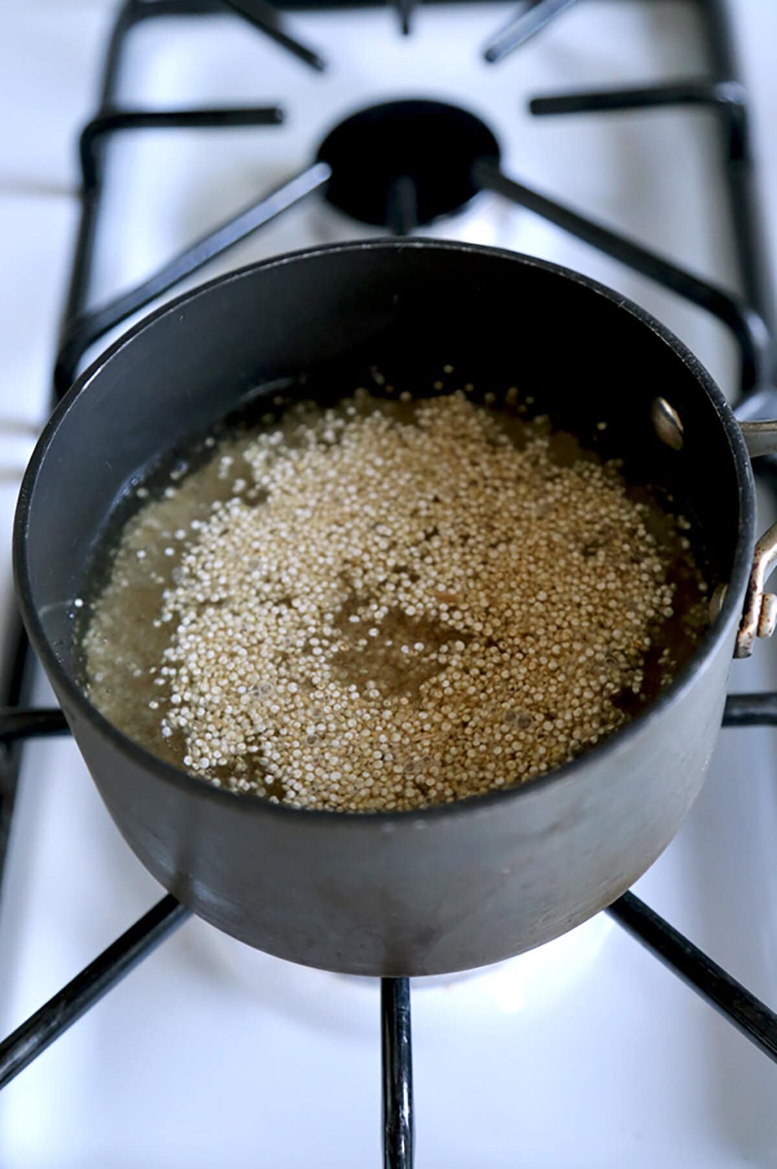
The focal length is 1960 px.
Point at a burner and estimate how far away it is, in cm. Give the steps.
Position in the image: (406, 161)
Endpoints: (331, 178), (496, 142)
Size in the image = sqrt((496 - 331)**2 + (178 - 142)**2) = 169 px
Physical size ~ 6.0 cm
Distance = focal length * physical size / size in the image = 1960 * 6.0 / 169 = 69.6 cm
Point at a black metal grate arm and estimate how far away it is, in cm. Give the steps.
Position in the image: (646, 266)
Endpoints: (476, 162), (770, 347)
Size in the image = sqrt((770 - 476)**2 + (347 - 162)**2) = 347 px
Physical size ~ 11.3 cm
Distance = focal length * physical size / size in the image = 1960 * 11.3 / 347 = 63.8 cm
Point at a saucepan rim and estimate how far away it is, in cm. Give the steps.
Position in the image: (457, 805)
Endpoints: (19, 600), (749, 518)
Size in the image = sqrt((749 - 19)**2 + (600 - 518)**2) = 735 px
Physical size ~ 17.3 cm
Distance = focal length * physical size / size in the image = 1960 * 17.3 / 735 = 46.1 cm
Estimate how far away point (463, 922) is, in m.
0.476
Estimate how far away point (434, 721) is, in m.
0.544
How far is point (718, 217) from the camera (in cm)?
70.0
